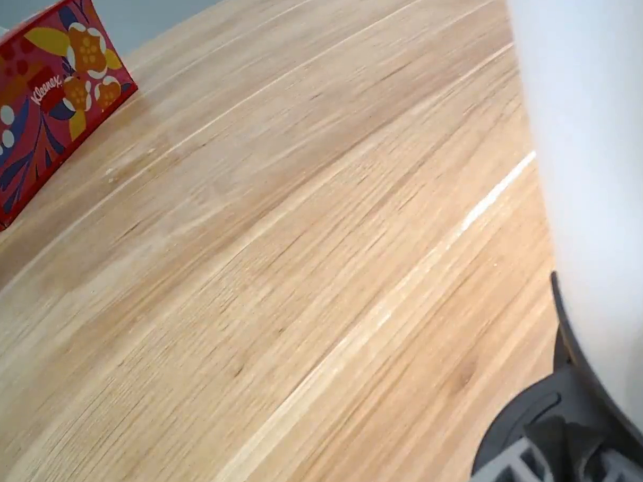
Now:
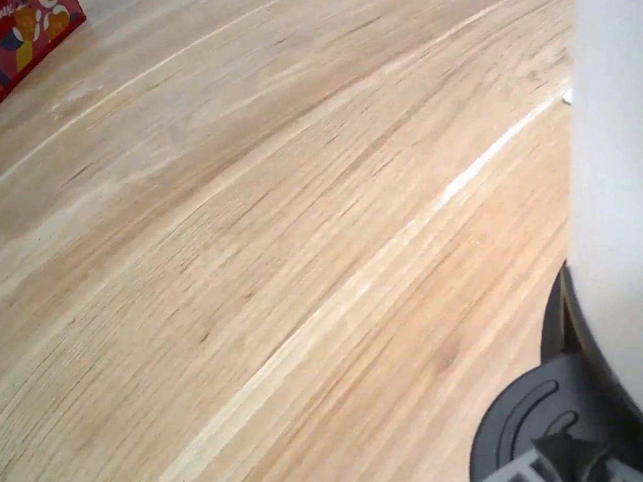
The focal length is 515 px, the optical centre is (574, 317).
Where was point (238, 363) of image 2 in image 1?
[268, 394]
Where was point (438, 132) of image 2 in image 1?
[461, 164]
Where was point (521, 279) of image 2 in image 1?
[537, 296]
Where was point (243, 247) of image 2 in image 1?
[278, 285]
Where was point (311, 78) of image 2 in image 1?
[345, 126]
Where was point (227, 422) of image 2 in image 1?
[256, 450]
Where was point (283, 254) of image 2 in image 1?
[314, 290]
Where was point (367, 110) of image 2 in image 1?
[395, 150]
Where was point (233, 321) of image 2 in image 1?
[266, 355]
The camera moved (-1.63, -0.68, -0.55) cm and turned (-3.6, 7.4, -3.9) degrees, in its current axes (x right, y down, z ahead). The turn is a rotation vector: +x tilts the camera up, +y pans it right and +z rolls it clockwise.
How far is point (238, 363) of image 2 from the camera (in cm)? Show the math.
Match in image 1: (268, 394)
Lens distortion: too large to triangulate
Estimated depth ~ 15.8 cm
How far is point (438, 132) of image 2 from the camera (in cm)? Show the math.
Match in image 1: (461, 164)
Lens distortion: small
Without the rotation = (461, 164) rotated by (3.6, -7.4, 3.9) degrees = (398, 111)
Disparity in x = 398 - 438 = -40 px
Pixels from centre = 398 - 574 = -176 px
Depth = (focal length * move right - pixels from centre * move ahead) / disparity = (515 * (-1.63) - (-176) * (-0.55)) / (-40) = (-839.45 - 96.8) / (-40) = -936.25 / (-40) = 23.4 cm
